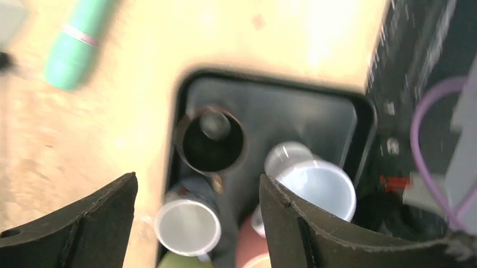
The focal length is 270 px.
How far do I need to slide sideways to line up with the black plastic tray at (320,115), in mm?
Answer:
144 mm right.
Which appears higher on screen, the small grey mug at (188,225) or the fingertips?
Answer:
The fingertips.
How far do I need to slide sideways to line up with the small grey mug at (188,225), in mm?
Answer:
19 mm left.
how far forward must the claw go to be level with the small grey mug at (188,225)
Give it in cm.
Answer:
4.8 cm.
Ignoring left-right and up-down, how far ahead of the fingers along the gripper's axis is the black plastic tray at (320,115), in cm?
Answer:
16.7 cm.
